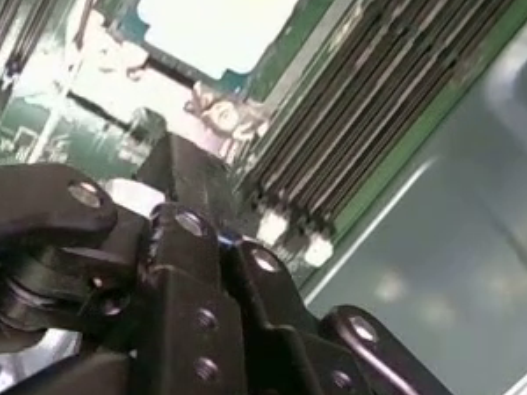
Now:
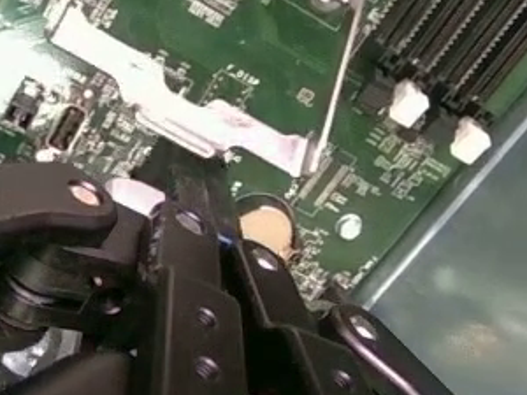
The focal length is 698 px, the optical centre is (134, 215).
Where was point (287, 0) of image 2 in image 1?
hidden
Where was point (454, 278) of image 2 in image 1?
hidden
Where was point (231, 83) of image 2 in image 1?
hidden
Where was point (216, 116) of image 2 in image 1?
hidden
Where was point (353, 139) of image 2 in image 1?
hidden
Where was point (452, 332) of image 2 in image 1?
hidden
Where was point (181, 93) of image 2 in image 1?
hidden
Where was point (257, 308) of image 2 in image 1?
on the gripper
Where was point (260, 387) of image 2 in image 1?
on the gripper
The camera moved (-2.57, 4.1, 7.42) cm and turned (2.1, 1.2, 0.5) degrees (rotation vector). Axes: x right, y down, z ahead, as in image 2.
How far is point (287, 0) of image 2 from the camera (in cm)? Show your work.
Same point in image 1: hidden, so can't triangulate
Depth ≈ 18.0 cm
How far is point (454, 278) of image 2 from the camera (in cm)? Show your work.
Same point in image 1: hidden, so can't triangulate
Depth ≈ 18.9 cm
